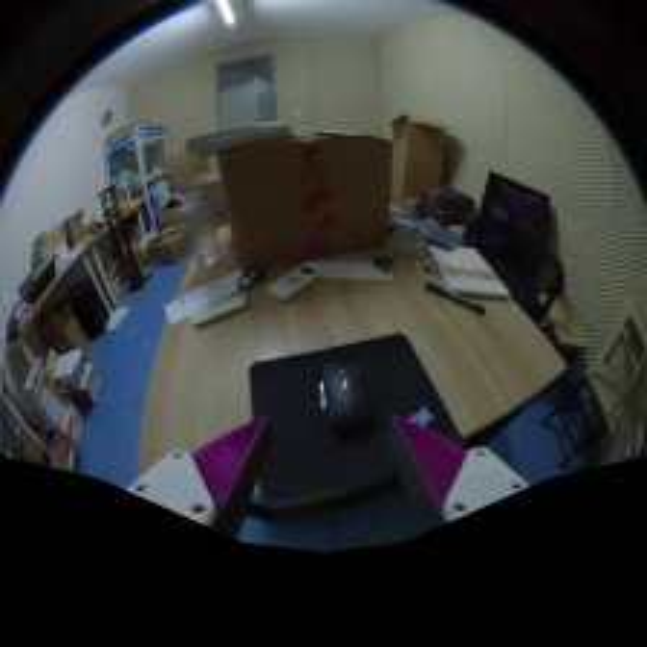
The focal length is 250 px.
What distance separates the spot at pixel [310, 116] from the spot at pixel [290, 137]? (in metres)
Around 3.403 m
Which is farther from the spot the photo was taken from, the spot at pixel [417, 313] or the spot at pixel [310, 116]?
The spot at pixel [310, 116]
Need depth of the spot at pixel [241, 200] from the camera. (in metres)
Around 0.474 m
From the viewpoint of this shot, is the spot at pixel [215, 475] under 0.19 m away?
Yes
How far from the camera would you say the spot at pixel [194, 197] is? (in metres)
Around 0.522 m
